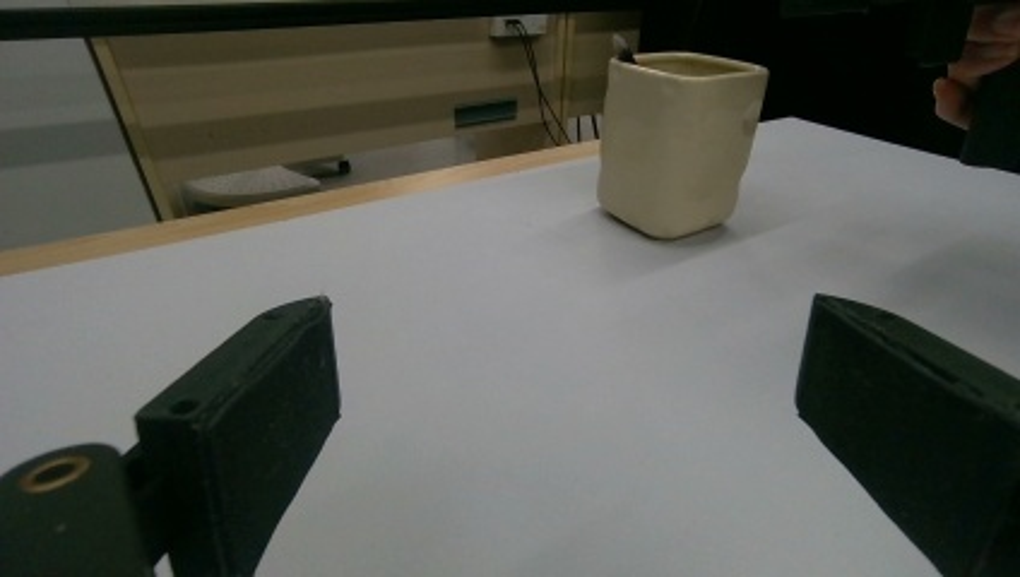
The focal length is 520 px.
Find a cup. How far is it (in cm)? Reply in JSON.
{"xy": [684, 97], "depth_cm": 29.9}
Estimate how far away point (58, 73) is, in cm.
101.6
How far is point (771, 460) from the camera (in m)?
0.202
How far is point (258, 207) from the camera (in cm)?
44.8
